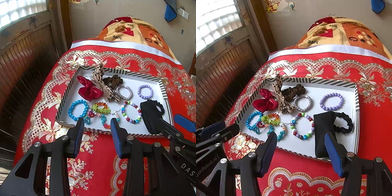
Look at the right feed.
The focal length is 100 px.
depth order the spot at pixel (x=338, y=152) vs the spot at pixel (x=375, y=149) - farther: spot at pixel (x=375, y=149)
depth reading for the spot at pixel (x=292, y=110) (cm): 27.6
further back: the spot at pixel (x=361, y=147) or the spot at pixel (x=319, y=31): spot at pixel (x=319, y=31)
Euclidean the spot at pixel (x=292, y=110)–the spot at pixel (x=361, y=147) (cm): 20.1
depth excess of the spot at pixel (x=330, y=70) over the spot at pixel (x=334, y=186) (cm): 24.4
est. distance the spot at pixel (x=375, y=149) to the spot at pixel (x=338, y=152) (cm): 18.1
